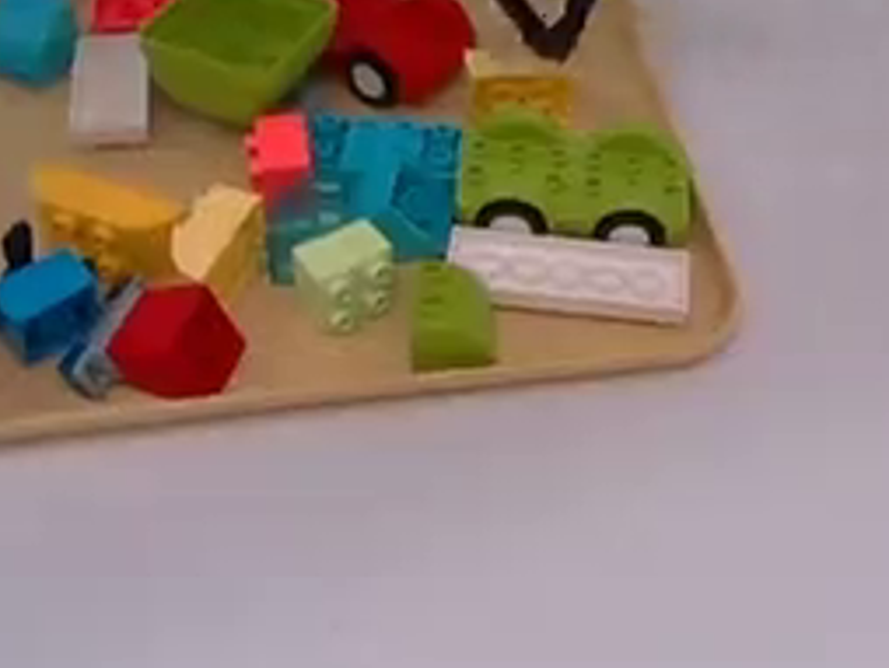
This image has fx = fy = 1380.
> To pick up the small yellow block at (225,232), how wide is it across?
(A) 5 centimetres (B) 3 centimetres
B
